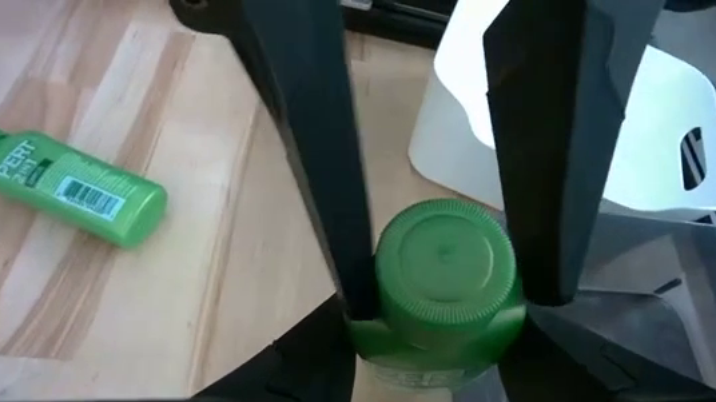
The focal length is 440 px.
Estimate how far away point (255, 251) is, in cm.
25.2
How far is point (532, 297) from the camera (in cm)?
8.6
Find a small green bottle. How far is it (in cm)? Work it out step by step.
Pixel: (36, 171)
Endpoints: (47, 211), (74, 150)
Apparent span = √((74 - 47)² + (211 - 150)²) = 67 px
Real span ≈ 3.4 cm
Depth = focal length × real span / apparent span = 440 × 3.4 / 67 = 22.3 cm
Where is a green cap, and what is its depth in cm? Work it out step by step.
Pixel: (445, 259)
Endpoints: (436, 199), (456, 345)
Apparent span = √((456 - 436)² + (345 - 199)²) = 147 px
Real span ≈ 2.8 cm
Depth = focal length × real span / apparent span = 440 × 2.8 / 147 = 8.4 cm
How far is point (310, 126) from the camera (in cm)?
6.8
